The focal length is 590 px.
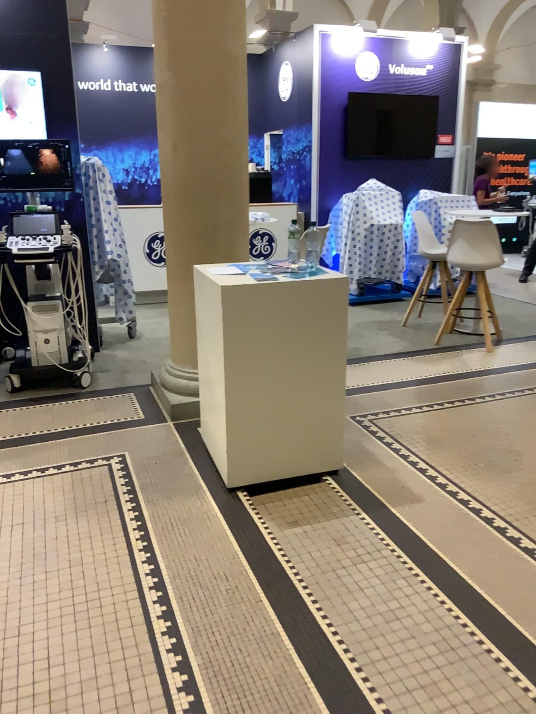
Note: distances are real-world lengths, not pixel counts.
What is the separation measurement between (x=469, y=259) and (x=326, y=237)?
7.18 ft

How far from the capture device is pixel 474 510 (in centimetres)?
261

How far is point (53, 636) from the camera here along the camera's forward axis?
1.92 metres

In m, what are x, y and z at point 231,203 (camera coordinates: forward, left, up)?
(3.55, 0.21, 0.87)

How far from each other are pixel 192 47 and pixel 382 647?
298 cm

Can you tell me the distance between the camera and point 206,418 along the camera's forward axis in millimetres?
3076

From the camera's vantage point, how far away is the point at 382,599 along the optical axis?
81.9 inches

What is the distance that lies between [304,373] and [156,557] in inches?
40.2

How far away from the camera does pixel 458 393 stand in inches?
157

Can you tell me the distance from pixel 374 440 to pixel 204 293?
4.18 ft

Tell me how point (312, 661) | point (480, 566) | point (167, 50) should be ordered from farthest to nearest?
point (167, 50) → point (480, 566) → point (312, 661)

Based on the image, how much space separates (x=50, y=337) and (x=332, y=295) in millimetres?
2470

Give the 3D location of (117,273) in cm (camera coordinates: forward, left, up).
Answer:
(498, 125, 64)

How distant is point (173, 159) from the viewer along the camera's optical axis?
333cm

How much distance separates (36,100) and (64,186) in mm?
740

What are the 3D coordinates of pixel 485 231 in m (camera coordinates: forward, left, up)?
(4.83, -1.78, 0.96)

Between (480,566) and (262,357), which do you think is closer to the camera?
(480,566)

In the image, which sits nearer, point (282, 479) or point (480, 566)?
point (480, 566)

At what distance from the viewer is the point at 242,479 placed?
279 cm

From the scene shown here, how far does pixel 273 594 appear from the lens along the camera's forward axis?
2.11 metres

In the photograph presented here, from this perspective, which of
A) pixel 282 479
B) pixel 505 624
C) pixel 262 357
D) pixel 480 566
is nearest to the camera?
pixel 505 624

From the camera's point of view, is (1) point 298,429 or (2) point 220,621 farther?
(1) point 298,429

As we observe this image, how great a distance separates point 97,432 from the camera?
3.44 metres
